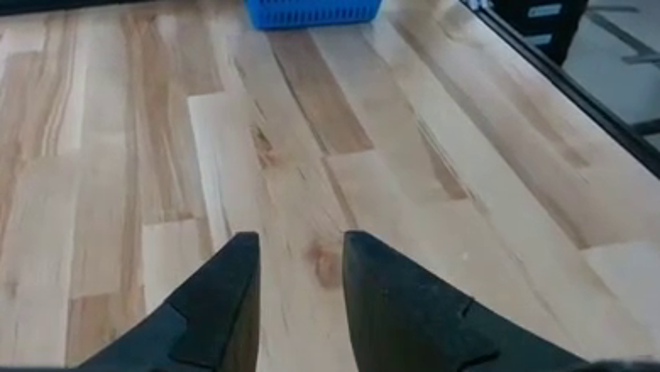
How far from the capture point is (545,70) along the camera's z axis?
51.4cm

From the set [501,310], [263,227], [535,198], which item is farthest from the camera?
[535,198]

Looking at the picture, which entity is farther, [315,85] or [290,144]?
[315,85]

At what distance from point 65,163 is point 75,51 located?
170mm

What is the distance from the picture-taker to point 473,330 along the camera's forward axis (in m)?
0.069

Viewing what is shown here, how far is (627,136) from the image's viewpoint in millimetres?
449

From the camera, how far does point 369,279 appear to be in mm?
88

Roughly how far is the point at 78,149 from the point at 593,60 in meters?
2.129

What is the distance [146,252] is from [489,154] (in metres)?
0.256

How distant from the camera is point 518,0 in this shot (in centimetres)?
71.8

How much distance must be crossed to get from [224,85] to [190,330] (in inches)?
16.77

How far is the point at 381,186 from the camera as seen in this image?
390mm

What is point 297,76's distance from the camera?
488 mm

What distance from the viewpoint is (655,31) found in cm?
232.7

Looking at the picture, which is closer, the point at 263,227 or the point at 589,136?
the point at 263,227

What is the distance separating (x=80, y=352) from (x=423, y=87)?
13.53 inches

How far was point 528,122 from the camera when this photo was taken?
455 mm

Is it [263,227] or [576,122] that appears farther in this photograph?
[576,122]

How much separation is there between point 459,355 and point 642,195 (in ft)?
1.275

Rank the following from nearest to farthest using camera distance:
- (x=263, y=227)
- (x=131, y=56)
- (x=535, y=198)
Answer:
(x=263, y=227) → (x=535, y=198) → (x=131, y=56)

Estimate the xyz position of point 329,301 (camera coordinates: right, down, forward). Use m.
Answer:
(-0.002, 0.065, 0.317)

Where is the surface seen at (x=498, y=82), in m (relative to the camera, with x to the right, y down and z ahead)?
(0.144, -0.091, 0.496)

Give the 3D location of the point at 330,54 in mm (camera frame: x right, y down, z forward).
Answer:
(-1, -124, 518)
